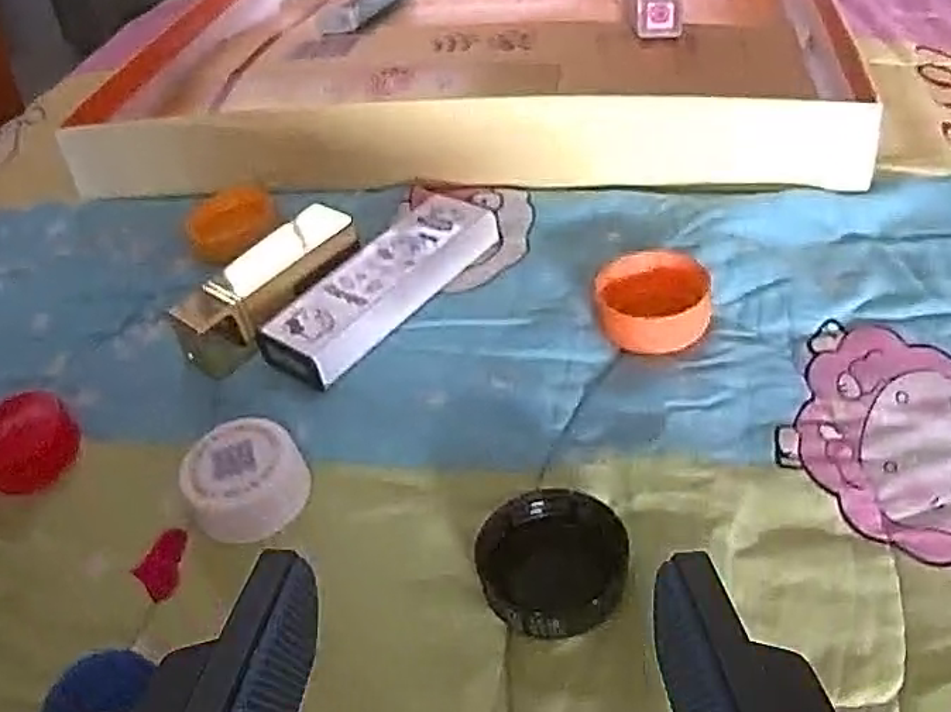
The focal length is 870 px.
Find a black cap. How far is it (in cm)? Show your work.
Location: (550, 549)
Edge pixels: (476, 563), (628, 563)
Apparent span = 628 - 476 = 152 px
Actual span ≈ 3.0 cm
Distance from the camera = focal length × actual span / apparent span = 870 × 3.0 / 152 = 17.2 cm
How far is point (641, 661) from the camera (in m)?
0.157
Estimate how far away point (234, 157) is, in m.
0.297
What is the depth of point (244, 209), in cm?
28.0
